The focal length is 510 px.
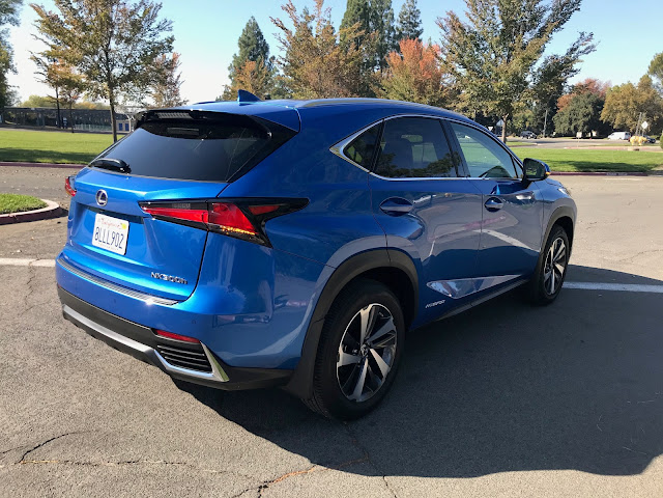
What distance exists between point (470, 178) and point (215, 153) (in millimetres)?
1939

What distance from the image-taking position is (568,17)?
64.0ft

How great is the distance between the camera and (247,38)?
6850cm

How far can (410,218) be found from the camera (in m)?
3.03

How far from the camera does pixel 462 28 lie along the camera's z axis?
20.3 metres

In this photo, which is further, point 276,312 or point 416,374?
point 416,374

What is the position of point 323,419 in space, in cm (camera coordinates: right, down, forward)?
(-4, 98, 296)

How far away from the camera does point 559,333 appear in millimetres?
4324

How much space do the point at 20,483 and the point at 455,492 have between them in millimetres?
1982

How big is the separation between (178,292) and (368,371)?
1.23 metres

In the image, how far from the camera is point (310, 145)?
8.63 ft

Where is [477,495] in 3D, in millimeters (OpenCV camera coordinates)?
(669, 1131, 2359)

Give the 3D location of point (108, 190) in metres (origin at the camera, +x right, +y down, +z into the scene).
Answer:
(-1.16, -0.30, 2.67)

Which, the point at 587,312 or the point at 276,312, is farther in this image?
the point at 587,312

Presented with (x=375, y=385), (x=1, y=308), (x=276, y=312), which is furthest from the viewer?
(x=1, y=308)

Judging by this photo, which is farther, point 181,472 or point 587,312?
point 587,312

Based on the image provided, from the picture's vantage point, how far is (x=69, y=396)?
3059 millimetres

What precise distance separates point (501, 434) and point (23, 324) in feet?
11.9

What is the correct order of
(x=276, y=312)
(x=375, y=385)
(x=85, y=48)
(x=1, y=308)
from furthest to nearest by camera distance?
(x=85, y=48) → (x=1, y=308) → (x=375, y=385) → (x=276, y=312)

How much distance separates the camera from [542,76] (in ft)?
66.1

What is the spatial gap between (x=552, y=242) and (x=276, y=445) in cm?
342

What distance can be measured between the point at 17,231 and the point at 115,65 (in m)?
15.9

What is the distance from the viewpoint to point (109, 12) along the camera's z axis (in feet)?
64.3
